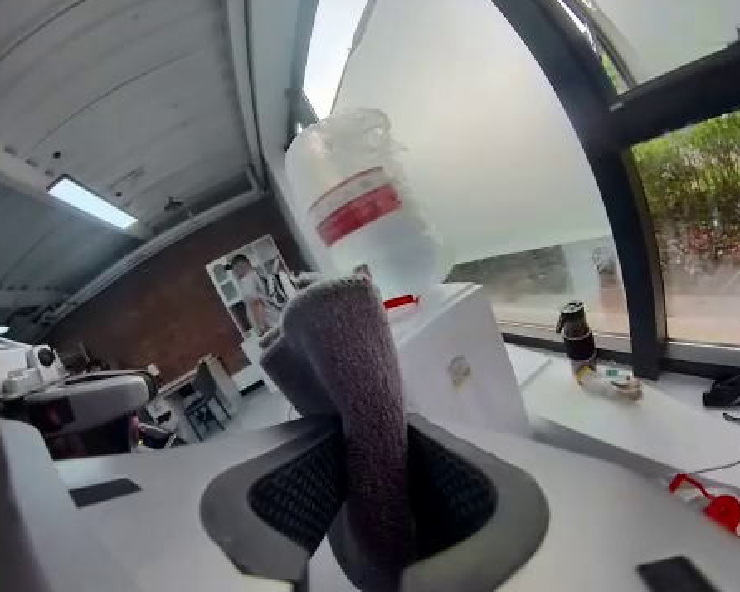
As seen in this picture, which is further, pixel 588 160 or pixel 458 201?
pixel 458 201

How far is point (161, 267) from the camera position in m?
3.06

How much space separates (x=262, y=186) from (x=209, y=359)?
8.491ft

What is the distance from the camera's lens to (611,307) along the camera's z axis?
664 mm

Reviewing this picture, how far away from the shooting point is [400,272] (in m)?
0.52

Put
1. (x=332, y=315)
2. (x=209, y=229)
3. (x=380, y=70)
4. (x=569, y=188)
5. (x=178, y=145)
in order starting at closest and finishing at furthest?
(x=332, y=315) < (x=569, y=188) < (x=380, y=70) < (x=178, y=145) < (x=209, y=229)

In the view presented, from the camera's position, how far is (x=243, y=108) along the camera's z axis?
5.937 ft

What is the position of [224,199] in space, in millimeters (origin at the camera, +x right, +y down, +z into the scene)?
(-2120, -1394, 3250)

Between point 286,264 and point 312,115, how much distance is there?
7.035 feet

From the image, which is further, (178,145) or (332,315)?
(178,145)

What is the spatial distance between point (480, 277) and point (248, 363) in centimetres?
346.3

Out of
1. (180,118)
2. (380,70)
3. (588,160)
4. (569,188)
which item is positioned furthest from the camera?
(180,118)

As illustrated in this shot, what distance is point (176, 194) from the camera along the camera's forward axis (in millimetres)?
2713

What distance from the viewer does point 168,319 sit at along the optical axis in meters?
3.13

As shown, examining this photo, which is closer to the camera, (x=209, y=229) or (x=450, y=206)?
(x=450, y=206)

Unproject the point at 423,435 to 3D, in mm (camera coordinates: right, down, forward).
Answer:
(20, 52, 85)

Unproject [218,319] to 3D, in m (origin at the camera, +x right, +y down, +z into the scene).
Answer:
(-2.192, 0.337, 3.324)

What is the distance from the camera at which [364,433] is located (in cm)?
8.9

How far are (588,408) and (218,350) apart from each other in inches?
158.89

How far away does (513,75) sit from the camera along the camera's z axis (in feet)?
1.63

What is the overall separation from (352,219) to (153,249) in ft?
12.86

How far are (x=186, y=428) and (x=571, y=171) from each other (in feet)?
14.15

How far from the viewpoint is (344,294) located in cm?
9.7
